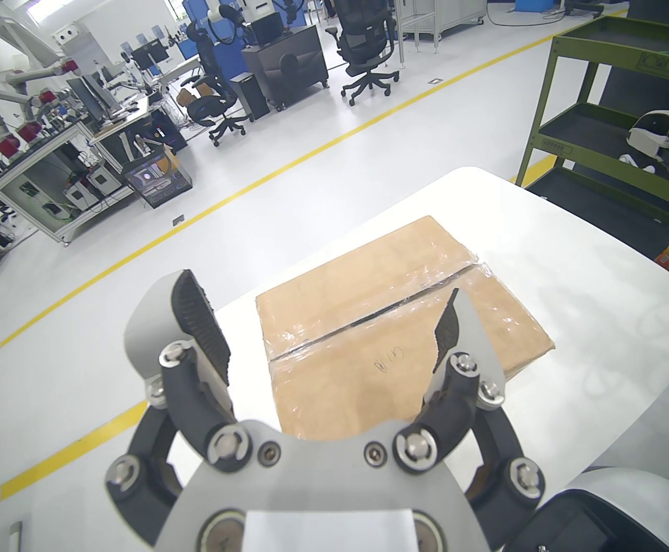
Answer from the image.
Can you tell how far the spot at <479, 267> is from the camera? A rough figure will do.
Around 328 mm.

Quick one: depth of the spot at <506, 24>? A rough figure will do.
Approximately 3133 mm.

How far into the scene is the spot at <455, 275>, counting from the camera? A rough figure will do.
Roughly 332 mm.

